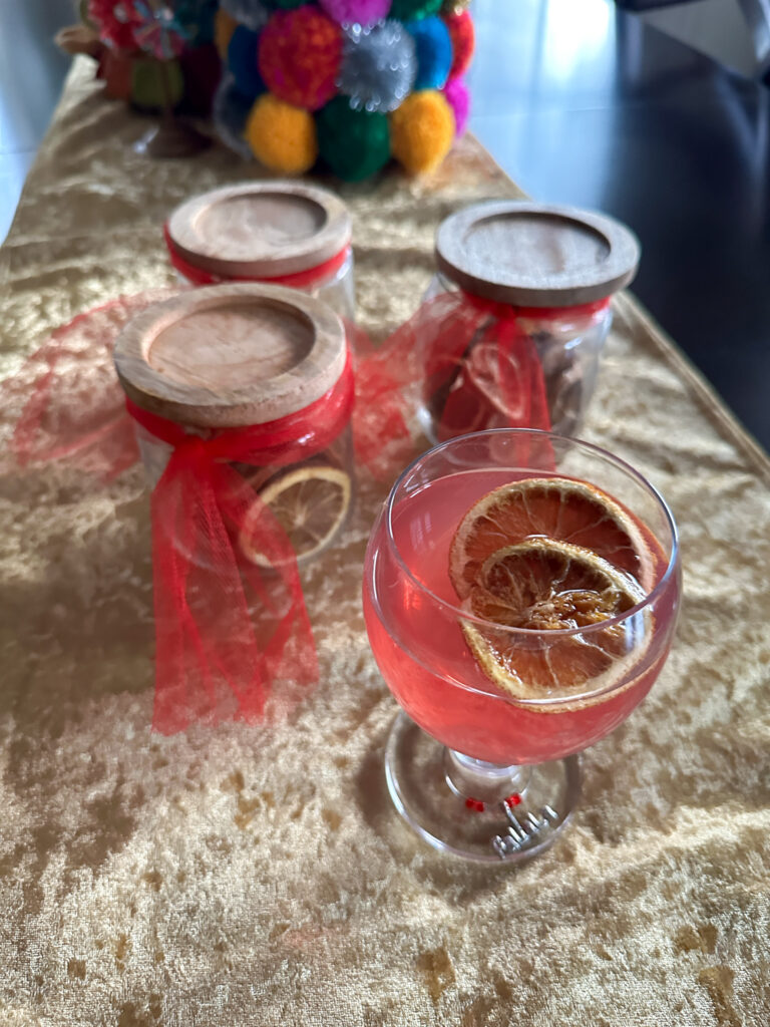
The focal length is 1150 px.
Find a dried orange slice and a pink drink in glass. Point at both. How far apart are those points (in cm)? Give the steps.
Dried orange slice: at (546, 521), depth ≈ 35.4 cm
Pink drink in glass: at (443, 647), depth ≈ 33.5 cm
Offset in the image plane ≈ 4.9 cm
Depth offset = 35.4 - 33.5 = 1.9 cm
Total distance = sqrt(offset in the image plane^2 + depth offset^2) = sqrt(4.9^2 + 1.9^2) = 5.3 cm
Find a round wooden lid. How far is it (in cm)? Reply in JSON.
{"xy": [230, 354], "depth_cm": 42.4}
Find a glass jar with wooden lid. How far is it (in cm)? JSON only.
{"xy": [245, 411], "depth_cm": 39.4}
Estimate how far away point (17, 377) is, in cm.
56.5
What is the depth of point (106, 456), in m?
0.503
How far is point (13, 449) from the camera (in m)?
0.526
